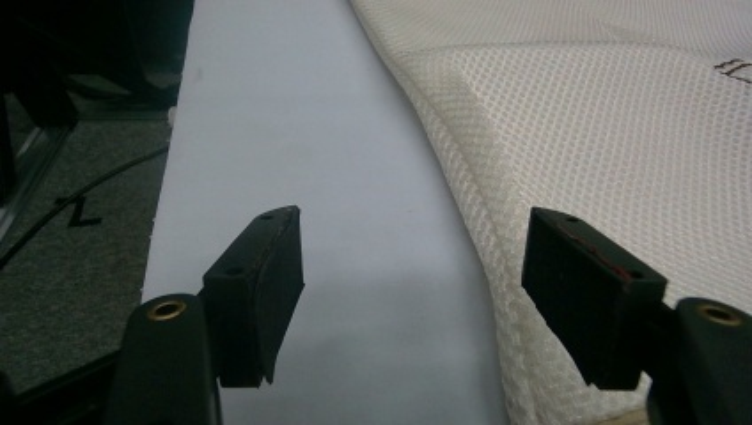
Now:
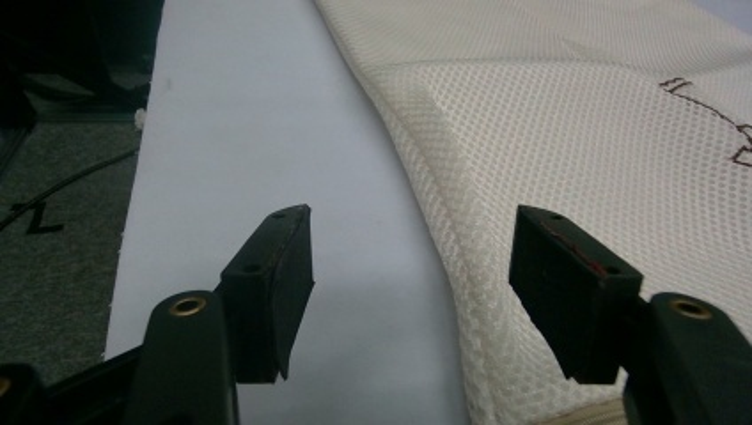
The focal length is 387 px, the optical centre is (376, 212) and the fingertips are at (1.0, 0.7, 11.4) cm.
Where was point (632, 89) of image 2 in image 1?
[683, 72]
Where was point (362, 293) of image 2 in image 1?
[392, 283]
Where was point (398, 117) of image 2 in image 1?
[430, 104]
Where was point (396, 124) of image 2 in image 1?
[428, 111]
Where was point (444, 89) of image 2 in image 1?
[478, 74]
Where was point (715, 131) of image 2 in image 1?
out of view
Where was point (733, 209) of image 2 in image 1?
out of view
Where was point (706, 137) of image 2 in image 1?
out of view
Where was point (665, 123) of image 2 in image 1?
[721, 107]
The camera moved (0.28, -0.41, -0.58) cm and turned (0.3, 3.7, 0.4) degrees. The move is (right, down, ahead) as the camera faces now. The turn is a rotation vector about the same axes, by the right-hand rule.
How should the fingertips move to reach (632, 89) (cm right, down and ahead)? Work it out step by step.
Same point in image 1: (683, 72)
Lens distortion: small
Corrected for the turn = (683, 72) rotated by (-0.3, -3.7, -0.4) degrees = (643, 79)
Disparity in x = 643 - 632 = 11 px
Pixels from centre = 643 - 376 = 267 px
Depth = (focal length · move right - pixels from centre · move ahead) / disparity = (387 · 0.28 - 267 · (-0.58)) / 11 = (108.36 - (-154.86)) / 11 = 263.22 / 11 = 23.9 cm
Right of the camera ≈ 16.0 cm
Down from the camera ≈ -7.7 cm
Offset = (right, down, depth) - fingertips = (16.0, -7.7, 23.9) - (1.0, 0.7, 11.4) = (15.0, -8.4, 12.5) cm
Is that point where the fingertips would close? no
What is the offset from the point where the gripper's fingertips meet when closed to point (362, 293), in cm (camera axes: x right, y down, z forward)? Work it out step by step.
Same point in image 1: (392, 283)
Lens distortion: small
Corrected for the turn = (392, 283) rotated by (-0.3, -3.7, -0.4) degrees = (368, 285)
Disparity in y = 285 - 293 = -8 px, too small to triangulate
Depth ≈ 14.5 cm
Right of the camera = (x - centre x) · depth / focal length = (362 - 376) · 14.5 / 387 = -0.5 cm
Down from the camera = (y - centre y) · depth / focal length = (293 - 212) · 14.5 / 387 = 3.0 cm
Offset = (right, down, depth) - fingertips = (-0.5, 3.0, 14.5) - (1.0, 0.7, 11.4) = (-1.5, 2.3, 3.1) cm
Is that point where the fingertips would close? no
